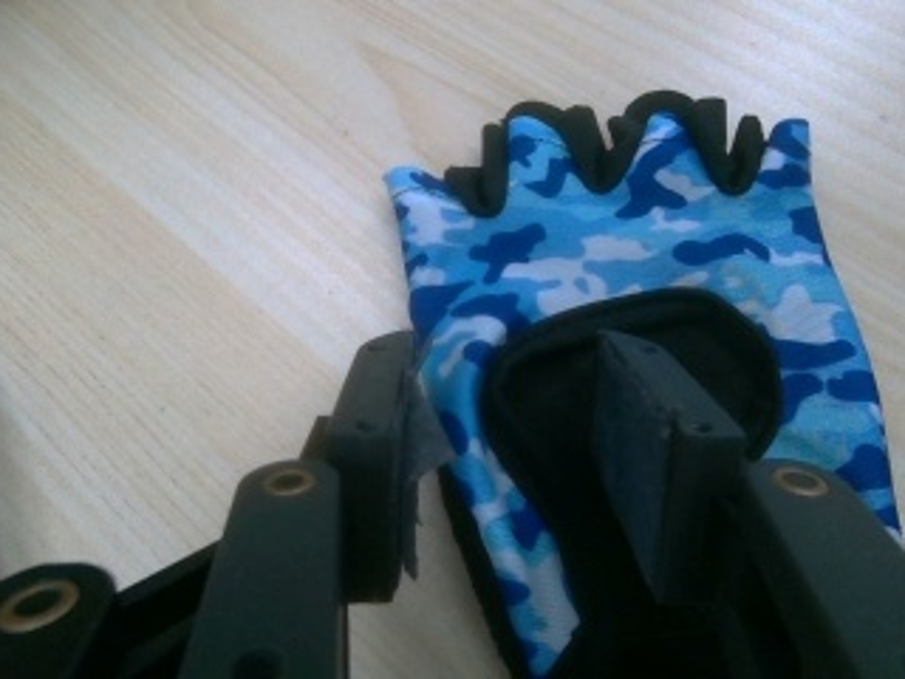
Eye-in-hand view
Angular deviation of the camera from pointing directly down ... 22 degrees
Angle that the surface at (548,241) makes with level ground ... 10 degrees
